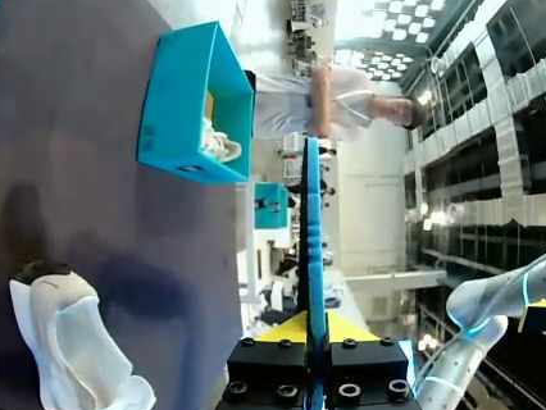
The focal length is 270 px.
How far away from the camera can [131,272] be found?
44.2 centimetres

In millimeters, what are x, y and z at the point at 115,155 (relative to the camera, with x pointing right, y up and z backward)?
(-276, 84, -409)

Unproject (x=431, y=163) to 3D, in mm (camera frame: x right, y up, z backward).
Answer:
(4079, 1120, -6145)

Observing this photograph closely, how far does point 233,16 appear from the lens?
309.3 cm

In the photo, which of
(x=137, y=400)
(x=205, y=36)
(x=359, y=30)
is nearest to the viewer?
(x=137, y=400)

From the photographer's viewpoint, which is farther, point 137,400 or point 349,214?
point 349,214

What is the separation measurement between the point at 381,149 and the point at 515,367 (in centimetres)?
634.4

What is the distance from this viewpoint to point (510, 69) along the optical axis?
2.95 meters

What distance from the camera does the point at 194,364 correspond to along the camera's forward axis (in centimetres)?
62.5

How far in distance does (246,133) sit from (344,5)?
269.12 inches

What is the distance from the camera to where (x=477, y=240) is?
180.75 inches

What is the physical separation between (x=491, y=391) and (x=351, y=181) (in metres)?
6.26

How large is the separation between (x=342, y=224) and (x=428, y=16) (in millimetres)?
6271

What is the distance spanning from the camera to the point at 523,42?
244.3 cm

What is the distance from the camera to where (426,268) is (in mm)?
6464

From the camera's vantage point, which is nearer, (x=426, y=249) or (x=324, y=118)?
(x=324, y=118)

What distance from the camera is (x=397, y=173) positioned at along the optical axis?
689.4 cm
